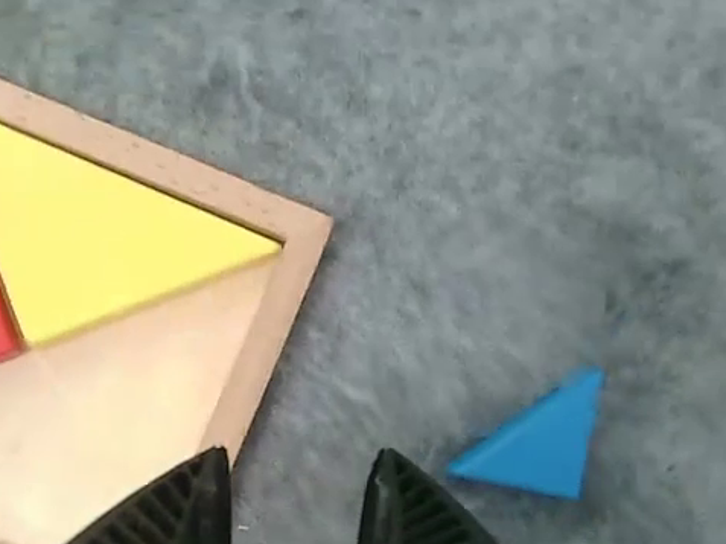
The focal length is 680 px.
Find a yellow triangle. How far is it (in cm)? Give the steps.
Position in the image: (89, 244)
Endpoints: (38, 343), (110, 172)
Size in the image = √((110 − 38)² + (343 − 172)²) = 186 px
Physical size ≈ 4.8 cm
Depth = focal length × physical size / size in the image = 680 × 4.8 / 186 = 17.5 cm
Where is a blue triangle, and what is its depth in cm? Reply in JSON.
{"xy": [534, 453], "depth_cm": 17.6}
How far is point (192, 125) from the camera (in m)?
0.187
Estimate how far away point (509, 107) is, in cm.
19.1
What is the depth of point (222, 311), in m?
0.183
